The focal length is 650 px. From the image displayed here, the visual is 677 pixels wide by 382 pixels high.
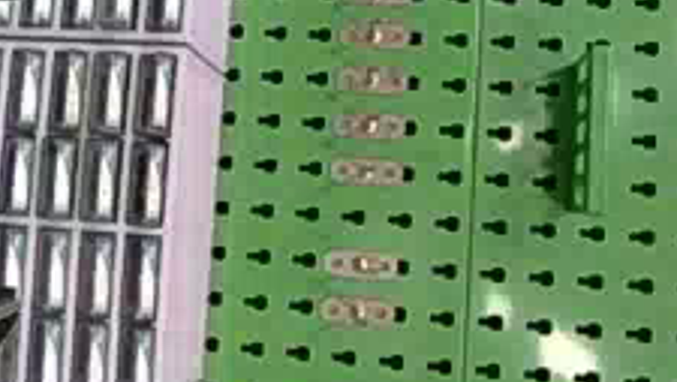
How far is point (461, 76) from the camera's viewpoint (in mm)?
700

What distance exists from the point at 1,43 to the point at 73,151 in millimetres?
128

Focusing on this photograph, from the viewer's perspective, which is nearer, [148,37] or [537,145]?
[148,37]

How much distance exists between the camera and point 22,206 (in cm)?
56.1

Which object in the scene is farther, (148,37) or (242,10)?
(242,10)

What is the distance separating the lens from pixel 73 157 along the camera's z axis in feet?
1.829

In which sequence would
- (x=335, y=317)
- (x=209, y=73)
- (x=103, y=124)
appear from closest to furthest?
1. (x=103, y=124)
2. (x=209, y=73)
3. (x=335, y=317)

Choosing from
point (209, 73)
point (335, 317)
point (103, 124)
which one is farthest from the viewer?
point (335, 317)

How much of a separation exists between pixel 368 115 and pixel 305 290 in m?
0.200

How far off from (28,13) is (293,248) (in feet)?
1.158

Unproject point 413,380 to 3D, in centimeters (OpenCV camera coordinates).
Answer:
(7.7, 19.6, 69.7)

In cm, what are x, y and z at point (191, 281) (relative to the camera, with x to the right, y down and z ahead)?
(-14.4, 8.7, 63.3)

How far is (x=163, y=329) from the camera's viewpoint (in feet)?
1.850

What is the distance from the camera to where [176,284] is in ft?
1.925

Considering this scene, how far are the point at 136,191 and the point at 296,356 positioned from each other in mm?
272

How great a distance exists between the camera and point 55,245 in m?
0.560

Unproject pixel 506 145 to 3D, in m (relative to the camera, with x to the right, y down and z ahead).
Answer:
(0.176, -0.048, 0.695)

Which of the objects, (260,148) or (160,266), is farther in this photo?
(260,148)

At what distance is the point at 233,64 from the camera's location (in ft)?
2.347

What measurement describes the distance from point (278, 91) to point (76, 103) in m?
0.228

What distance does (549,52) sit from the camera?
69.5 cm

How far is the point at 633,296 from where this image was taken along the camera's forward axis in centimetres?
68.6

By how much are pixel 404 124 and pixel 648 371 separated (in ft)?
1.149
